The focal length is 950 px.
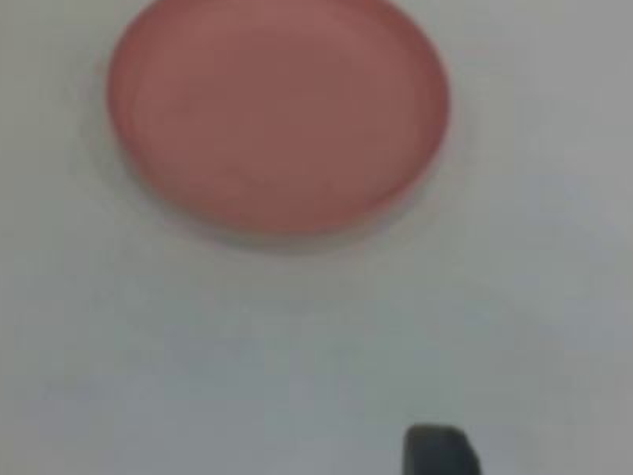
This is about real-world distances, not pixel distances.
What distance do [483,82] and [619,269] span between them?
0.14m

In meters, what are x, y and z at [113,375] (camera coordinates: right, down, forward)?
(-0.101, 0.069, 0.468)

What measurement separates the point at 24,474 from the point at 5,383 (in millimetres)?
48

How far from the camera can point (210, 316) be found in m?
0.49

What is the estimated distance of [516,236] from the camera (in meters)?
0.53

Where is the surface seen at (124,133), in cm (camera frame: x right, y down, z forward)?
(-10.8, -5.9, 53.3)

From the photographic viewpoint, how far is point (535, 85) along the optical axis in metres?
0.59

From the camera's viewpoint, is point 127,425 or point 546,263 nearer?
point 127,425

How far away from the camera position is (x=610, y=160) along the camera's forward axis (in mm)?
566

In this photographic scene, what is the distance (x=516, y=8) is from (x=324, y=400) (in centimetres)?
30.4

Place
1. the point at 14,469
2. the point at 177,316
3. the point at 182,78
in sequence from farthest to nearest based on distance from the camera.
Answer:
the point at 182,78 → the point at 177,316 → the point at 14,469

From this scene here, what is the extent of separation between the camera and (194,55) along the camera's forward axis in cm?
57.7

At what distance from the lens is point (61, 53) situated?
0.58 metres

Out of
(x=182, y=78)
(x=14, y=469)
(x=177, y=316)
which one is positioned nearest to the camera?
(x=14, y=469)

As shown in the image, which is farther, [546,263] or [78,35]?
[78,35]

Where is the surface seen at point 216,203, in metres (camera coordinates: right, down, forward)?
(-0.055, -0.019, 0.520)

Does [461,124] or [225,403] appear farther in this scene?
[461,124]

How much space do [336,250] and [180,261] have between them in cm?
8.5

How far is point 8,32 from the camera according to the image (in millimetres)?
584

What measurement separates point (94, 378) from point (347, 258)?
14.9cm

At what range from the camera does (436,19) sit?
61.8 centimetres

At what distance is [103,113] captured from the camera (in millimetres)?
556

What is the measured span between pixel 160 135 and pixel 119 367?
14.5 cm
